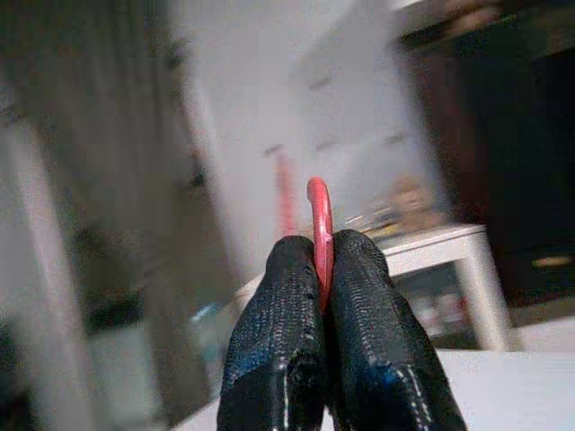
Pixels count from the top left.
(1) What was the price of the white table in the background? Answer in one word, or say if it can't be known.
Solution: Unknown
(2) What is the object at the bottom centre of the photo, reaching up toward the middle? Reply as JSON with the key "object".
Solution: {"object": "black gripper fingers"}
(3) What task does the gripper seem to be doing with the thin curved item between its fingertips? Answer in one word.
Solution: Holding
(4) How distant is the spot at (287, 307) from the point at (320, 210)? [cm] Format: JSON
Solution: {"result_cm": 3.8}
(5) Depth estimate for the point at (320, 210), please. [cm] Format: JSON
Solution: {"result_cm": 9.7}
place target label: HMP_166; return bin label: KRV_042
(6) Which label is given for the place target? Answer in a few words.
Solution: The label is HMP_166
